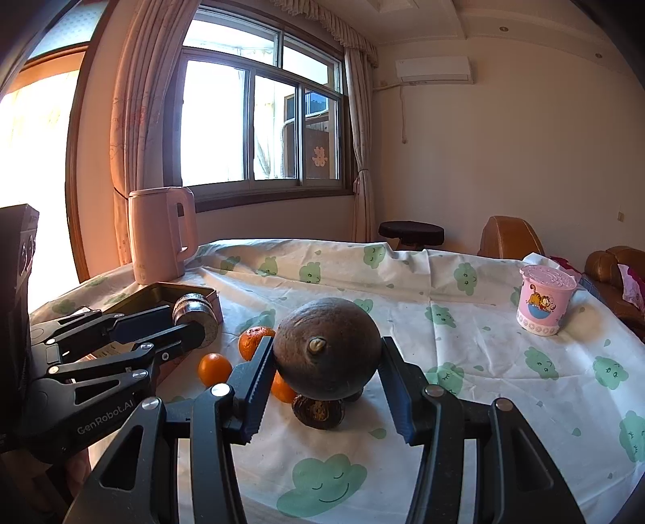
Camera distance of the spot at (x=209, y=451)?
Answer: 1.9 in.
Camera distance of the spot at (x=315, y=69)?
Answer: 71.3 in.
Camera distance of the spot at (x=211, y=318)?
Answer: 6.1 in.
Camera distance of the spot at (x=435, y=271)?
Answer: 15.9 in.
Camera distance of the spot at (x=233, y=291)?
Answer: 16.4 in.
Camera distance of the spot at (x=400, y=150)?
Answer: 88.9 in.
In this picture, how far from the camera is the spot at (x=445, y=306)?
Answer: 14.1 in.
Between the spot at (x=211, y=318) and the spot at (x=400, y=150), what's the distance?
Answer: 104.0 in.
